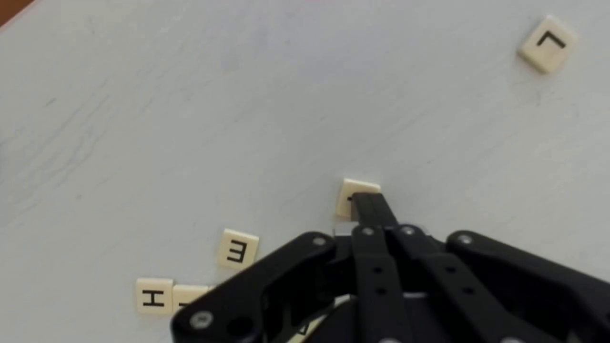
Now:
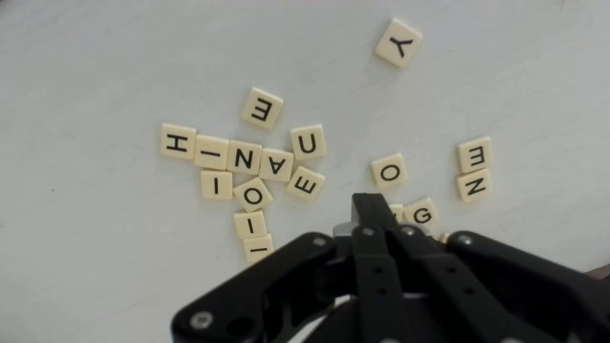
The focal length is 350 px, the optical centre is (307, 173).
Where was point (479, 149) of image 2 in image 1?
hidden
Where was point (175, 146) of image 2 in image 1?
[152, 301]
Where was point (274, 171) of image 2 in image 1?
hidden
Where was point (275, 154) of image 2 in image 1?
hidden
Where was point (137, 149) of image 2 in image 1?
[115, 307]
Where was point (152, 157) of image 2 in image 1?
[131, 314]
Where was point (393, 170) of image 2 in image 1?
hidden
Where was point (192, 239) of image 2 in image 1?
out of view
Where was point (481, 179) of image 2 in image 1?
hidden
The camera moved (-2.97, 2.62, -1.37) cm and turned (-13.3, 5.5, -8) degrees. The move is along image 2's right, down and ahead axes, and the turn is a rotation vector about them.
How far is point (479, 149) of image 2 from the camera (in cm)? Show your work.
In image 1: hidden, so can't triangulate
Depth ≈ 20.6 cm
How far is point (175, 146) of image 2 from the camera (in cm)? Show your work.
In image 1: (152, 301)
Lens distortion: small
Corrected for the turn = (152, 301) rotated by (13.3, -5.5, 8) degrees = (108, 194)
Shift in x = 108 − 175 = -67 px
Pixels from centre = 108 − 307 = -199 px
Depth = (focal length × move right − pixels from centre × move ahead) / shift = (350 × (-2.97) − (-199) × (-1.37)) / (-67) = (-1039.5 − 272.63) / (-67) = -1312.13 / (-67) = 19.6 cm
